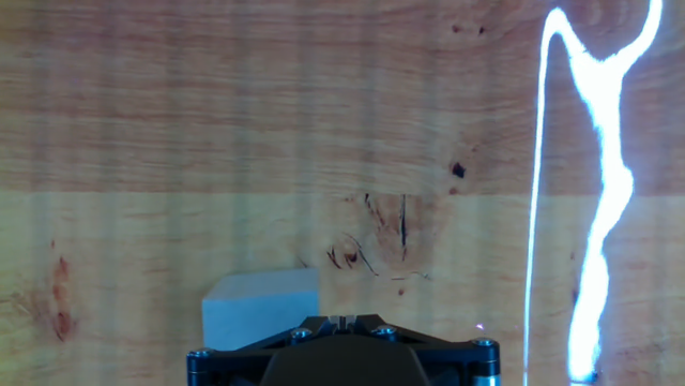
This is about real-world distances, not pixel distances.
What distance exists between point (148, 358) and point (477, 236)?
0.744ft

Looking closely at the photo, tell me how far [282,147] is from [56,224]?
147 mm

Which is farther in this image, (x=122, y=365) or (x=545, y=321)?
(x=545, y=321)

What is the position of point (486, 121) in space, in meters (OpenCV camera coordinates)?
(0.092, -0.052, 0.320)

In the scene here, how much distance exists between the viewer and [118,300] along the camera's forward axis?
30.5 centimetres

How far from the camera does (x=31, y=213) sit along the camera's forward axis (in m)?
0.299

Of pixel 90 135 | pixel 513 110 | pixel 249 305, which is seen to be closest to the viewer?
pixel 249 305

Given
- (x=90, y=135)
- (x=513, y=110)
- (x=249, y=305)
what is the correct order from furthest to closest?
(x=513, y=110) → (x=90, y=135) → (x=249, y=305)

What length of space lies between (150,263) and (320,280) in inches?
4.25

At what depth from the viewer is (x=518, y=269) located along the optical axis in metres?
0.325

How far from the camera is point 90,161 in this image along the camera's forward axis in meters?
0.301

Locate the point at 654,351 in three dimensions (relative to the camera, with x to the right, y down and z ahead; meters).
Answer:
(0.213, 0.105, 0.335)

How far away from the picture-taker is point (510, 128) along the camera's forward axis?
321mm

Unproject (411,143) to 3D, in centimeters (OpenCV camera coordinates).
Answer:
(4.3, -3.7, 31.7)

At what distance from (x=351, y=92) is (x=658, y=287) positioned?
9.80 inches

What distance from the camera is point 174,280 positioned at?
308mm

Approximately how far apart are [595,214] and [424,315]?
0.134 m

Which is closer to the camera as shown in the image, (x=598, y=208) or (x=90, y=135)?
(x=90, y=135)

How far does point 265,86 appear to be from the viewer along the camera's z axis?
308mm

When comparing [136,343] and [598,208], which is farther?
[598,208]

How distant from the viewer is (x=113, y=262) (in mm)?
304

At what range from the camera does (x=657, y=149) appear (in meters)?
0.329

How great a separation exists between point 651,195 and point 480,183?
12.0cm
